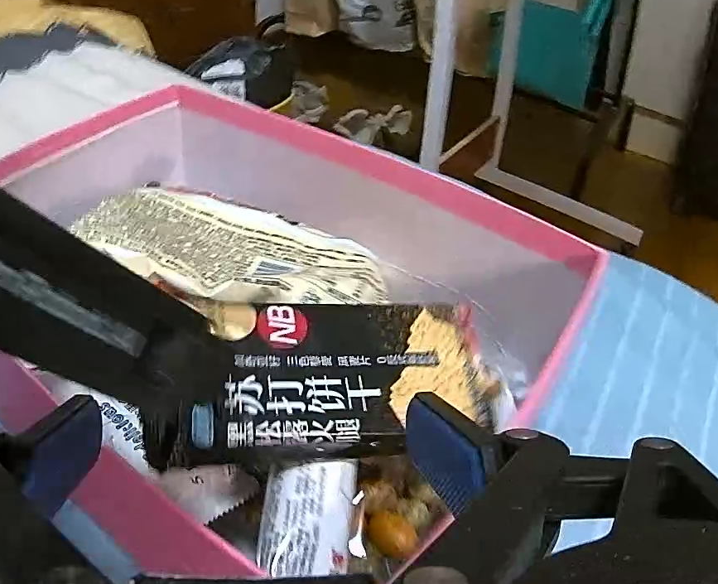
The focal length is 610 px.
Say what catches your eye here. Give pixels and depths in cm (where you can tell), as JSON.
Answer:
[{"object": "box", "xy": [567, 338]}, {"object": "black cracker pack", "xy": [319, 388], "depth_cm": 20.6}]

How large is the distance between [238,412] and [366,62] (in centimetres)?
168.6

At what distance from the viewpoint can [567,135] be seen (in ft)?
4.91

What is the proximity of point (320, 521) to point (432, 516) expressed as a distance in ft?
0.18

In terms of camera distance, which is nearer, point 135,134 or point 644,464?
point 644,464

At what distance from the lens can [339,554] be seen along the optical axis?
0.627 feet

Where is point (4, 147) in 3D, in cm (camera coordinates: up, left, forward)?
(14.5, 34.8, 52.9)

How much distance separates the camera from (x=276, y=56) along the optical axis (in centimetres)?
105.0

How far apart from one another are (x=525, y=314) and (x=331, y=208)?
128mm

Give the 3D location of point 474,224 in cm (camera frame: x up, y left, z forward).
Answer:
(3.4, -5.9, 31.0)

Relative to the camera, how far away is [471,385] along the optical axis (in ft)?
0.77

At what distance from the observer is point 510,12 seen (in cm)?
108.8

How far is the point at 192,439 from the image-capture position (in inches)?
7.07

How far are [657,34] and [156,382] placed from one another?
1.61 metres

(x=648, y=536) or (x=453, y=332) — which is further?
(x=453, y=332)

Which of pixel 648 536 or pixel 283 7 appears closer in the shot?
pixel 648 536

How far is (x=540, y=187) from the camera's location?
1.26 m

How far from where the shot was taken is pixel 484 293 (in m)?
0.33
